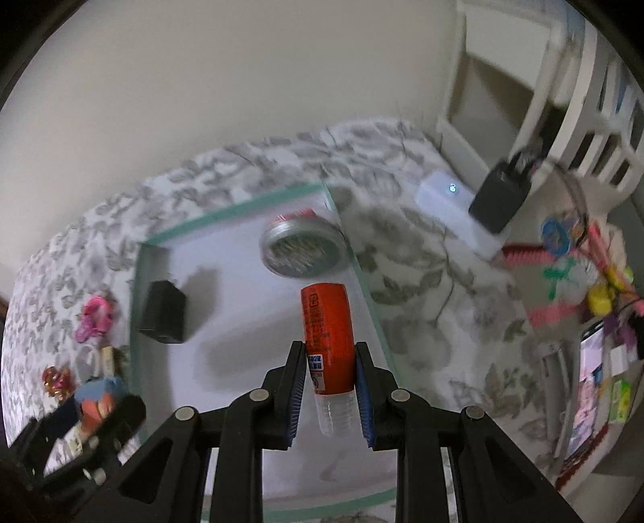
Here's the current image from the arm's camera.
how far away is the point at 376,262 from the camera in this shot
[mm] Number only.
236

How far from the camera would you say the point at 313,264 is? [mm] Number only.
205

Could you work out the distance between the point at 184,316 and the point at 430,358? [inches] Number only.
9.2

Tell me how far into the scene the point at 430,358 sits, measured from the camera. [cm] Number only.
19.3

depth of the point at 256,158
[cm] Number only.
32.0

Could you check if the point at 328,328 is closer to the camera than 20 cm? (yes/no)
Yes.

